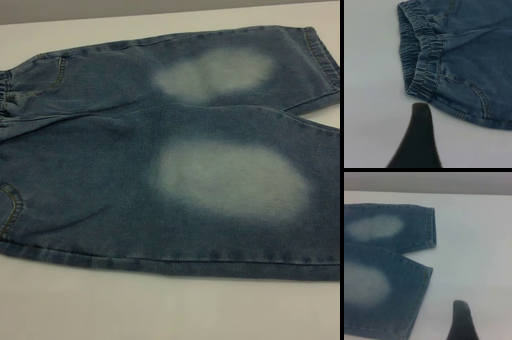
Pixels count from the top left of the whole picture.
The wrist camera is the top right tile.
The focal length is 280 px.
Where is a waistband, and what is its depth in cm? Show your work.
Position in the image: (422, 58)
Edges: (399, 51), (442, 49)
Span in the image = √((442 − 399)² + (51 − 49)²) = 43 px
Actual span ≈ 8.4 cm
Depth = focal length × actual span / span in the image = 280 × 8.4 / 43 = 54.7 cm
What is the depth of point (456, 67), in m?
0.515
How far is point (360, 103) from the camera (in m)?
0.486
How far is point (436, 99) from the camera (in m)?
0.482
